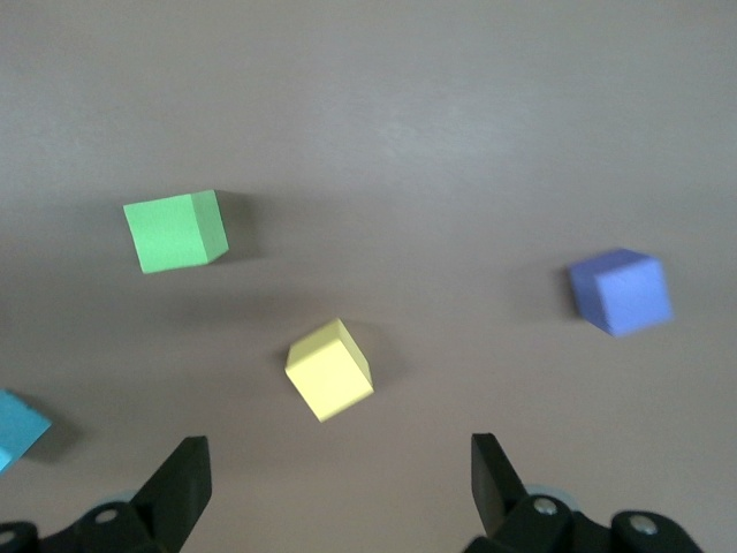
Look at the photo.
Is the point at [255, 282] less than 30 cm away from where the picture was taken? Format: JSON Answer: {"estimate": false}
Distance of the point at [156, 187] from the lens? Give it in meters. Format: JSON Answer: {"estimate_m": 0.43}
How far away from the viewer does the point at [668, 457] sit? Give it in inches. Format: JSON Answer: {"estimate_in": 21}
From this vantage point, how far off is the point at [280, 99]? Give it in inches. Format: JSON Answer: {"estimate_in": 16}
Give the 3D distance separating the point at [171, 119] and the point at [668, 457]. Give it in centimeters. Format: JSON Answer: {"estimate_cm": 66}
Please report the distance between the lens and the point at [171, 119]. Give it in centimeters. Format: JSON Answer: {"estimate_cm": 41}
